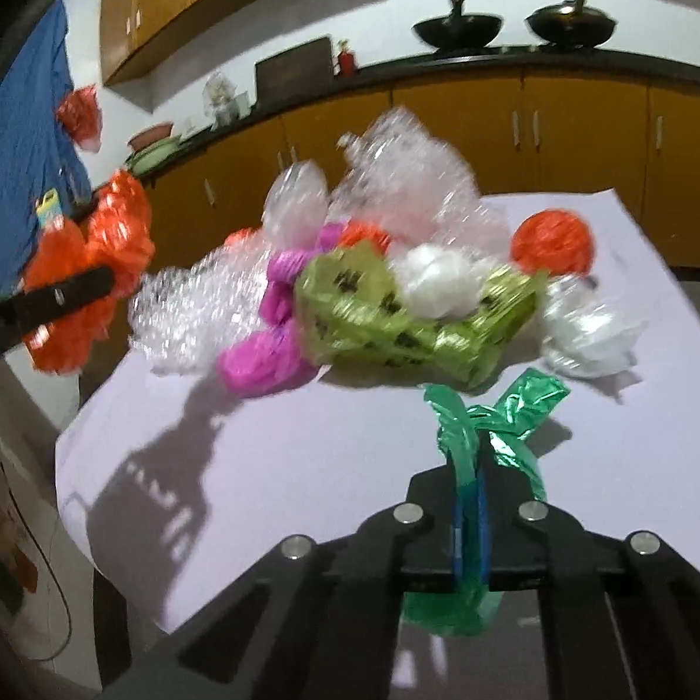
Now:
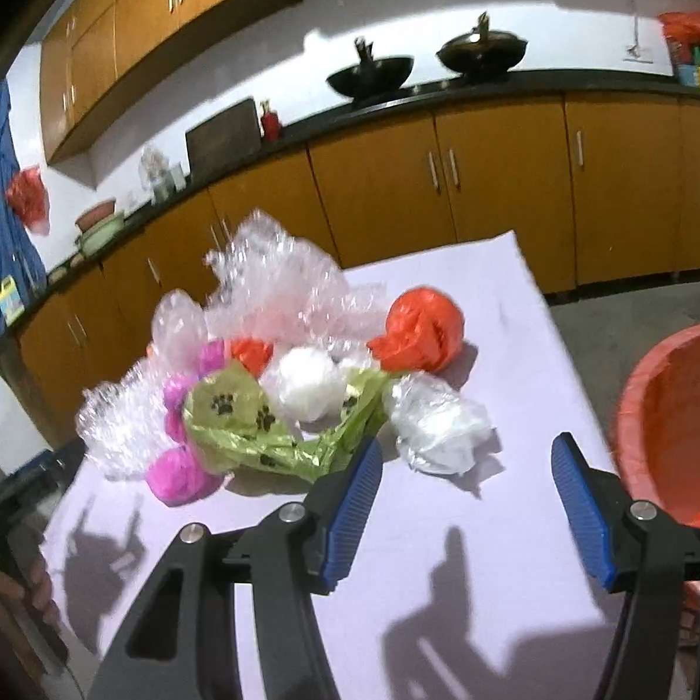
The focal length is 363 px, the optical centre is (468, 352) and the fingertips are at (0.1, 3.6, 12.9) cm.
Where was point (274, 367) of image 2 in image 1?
[399, 259]
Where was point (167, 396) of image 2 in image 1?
[275, 268]
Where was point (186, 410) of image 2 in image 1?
[304, 281]
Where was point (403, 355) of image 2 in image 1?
[555, 261]
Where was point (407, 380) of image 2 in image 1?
[567, 279]
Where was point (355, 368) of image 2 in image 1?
[492, 271]
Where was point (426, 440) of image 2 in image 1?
[585, 338]
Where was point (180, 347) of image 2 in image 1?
[297, 221]
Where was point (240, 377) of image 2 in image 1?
[369, 259]
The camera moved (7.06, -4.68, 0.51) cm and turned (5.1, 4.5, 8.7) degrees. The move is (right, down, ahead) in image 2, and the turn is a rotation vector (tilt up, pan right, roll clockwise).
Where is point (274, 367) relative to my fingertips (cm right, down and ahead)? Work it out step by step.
In image 1: (399, 259)
Lens distortion: too large to triangulate
Depth by eye: about 24.9 cm
Right of the camera: about -14.8 cm
Down from the camera: about 1.1 cm
Offset = (right, down, depth) - fingertips = (-14.8, 1.1, 24.9) - (0.1, 3.6, 12.9) = (-14.9, -2.5, 12.0) cm
Would the fingertips close on that exact spot? no
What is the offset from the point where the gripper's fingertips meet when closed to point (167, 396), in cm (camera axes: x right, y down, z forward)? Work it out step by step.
In image 1: (275, 268)
Lens distortion: too large to triangulate
Depth by eye: about 19.3 cm
Right of the camera: about -21.7 cm
Down from the camera: about 3.1 cm
Offset = (right, down, depth) - fingertips = (-21.7, 3.1, 19.3) - (0.1, 3.6, 12.9) = (-21.8, -0.5, 6.4) cm
Would the fingertips close on that exact spot? no
